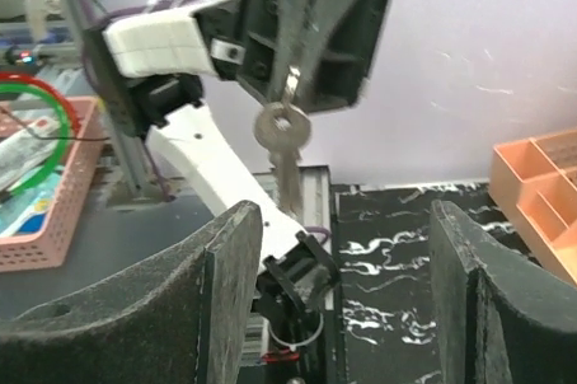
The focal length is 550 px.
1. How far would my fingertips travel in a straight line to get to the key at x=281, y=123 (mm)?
58 mm
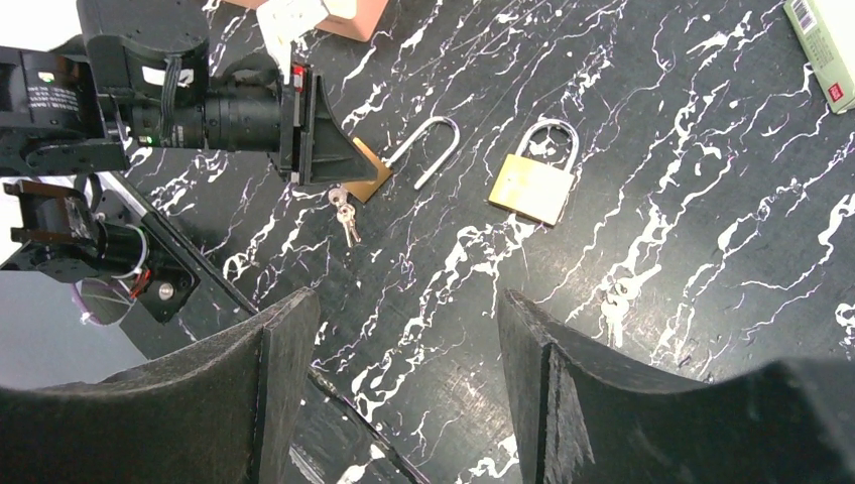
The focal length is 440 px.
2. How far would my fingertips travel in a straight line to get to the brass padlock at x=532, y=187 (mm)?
291 mm
